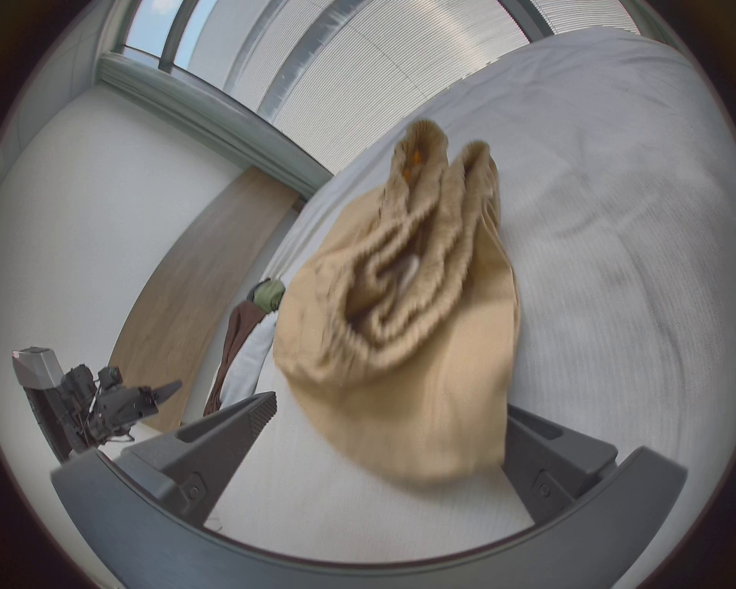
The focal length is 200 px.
[request] distance camera the spot at pixel (418,183)
(Unit: metres) Reply in plain English.
[reply] The depth is 0.100 m.
[request] How do the spot at pixel (304,469) and the spot at pixel (322,152) compare, which is closer to the camera? Reply in plain English.
[reply] The spot at pixel (304,469) is nearer.
[request] Need depth of the spot at pixel (322,461) from the camera. (Unit: metres) Reply in plain English.
[reply] Maybe 0.126 m.
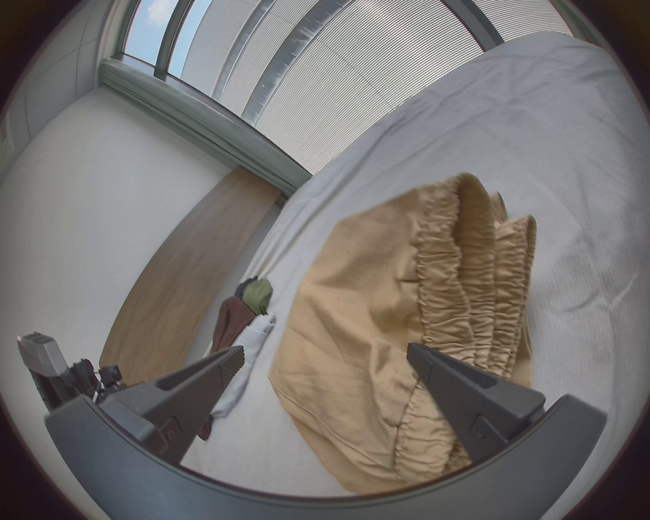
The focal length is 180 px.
[request] distance camera the spot at pixel (211,280)
(Unit: metres) Reply in plain English.
[reply] The depth is 0.829 m.
[request] How do the spot at pixel (215,189) and the spot at pixel (231,405) compare, which is closer to the camera? Reply in plain English.
[reply] The spot at pixel (231,405) is nearer.
[request] Need depth of the spot at pixel (277,149) from the camera. (Unit: metres) Reply in plain English.
[reply] Maybe 1.037 m.
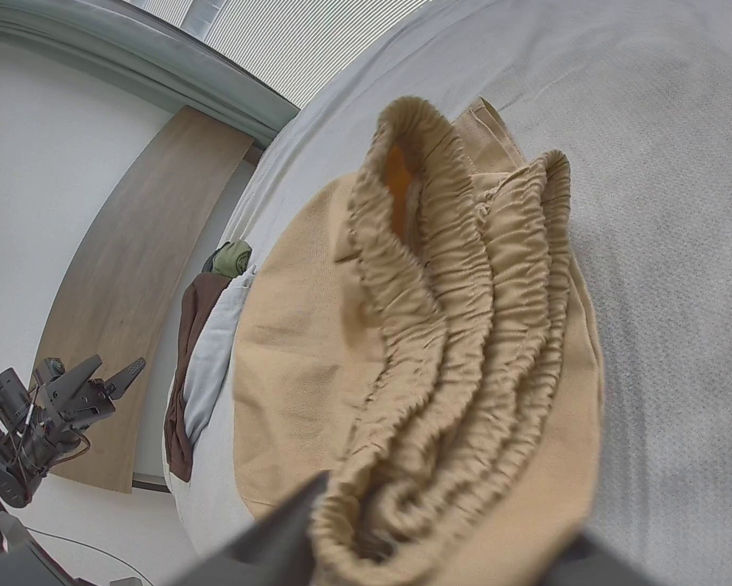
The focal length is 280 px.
[request] distance camera the spot at pixel (267,101)
(Unit: metres) Reply in plain English.
[reply] The depth is 1.097 m.
[request] Need depth of the spot at pixel (567,192) from the camera. (Unit: metres) Reply in plain English.
[reply] Maybe 0.075 m.
